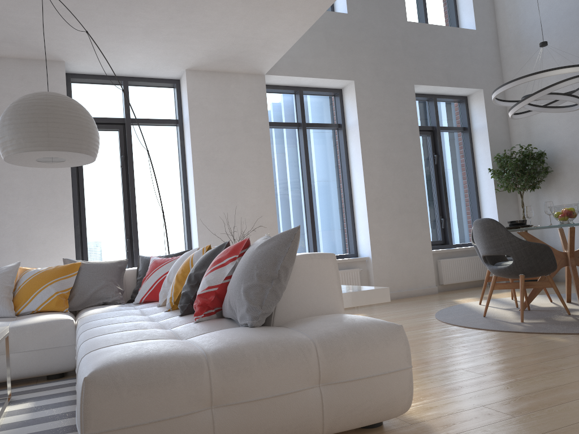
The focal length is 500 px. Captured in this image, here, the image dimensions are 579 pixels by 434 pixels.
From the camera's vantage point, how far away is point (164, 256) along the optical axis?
452cm

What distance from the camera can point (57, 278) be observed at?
4.08 meters

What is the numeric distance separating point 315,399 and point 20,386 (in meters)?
2.50

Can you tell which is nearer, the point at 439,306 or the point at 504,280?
the point at 504,280

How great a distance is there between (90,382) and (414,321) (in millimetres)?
3653

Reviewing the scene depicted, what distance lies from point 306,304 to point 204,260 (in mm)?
797

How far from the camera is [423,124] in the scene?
7809mm

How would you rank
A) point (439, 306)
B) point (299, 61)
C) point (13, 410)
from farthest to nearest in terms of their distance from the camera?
1. point (299, 61)
2. point (439, 306)
3. point (13, 410)

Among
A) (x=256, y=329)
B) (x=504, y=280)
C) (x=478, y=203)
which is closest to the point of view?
(x=256, y=329)

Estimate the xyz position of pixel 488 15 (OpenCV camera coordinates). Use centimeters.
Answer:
(315, -319, 795)

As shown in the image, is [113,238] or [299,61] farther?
[299,61]

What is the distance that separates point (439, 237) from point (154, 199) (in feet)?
14.1

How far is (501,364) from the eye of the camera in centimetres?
286

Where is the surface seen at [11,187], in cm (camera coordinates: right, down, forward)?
(-282, -30, 507)

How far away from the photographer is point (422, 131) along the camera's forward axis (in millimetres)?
7727

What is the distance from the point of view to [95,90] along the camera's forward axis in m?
5.94

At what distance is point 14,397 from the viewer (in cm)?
303

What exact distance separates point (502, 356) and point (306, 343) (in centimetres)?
172

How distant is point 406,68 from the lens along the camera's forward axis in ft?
23.6

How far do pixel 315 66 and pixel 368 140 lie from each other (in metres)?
1.21

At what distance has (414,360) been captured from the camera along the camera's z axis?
10.3 feet

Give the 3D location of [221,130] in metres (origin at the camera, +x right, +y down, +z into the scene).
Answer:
(-0.81, -1.04, 6.01)

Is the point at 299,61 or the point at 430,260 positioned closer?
the point at 299,61
